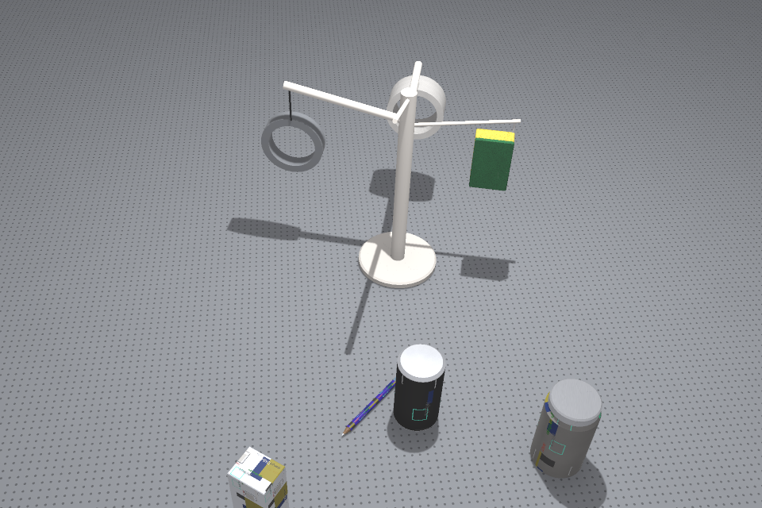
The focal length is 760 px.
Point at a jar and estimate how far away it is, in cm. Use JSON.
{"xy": [566, 428], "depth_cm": 95.9}
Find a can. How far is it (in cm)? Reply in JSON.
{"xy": [418, 386], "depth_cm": 101.2}
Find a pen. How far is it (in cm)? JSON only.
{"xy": [369, 407], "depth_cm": 110.2}
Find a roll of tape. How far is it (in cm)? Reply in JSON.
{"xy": [425, 91], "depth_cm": 125.5}
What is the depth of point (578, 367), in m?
1.183
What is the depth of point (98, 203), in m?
1.433
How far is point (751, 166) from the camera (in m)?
1.600
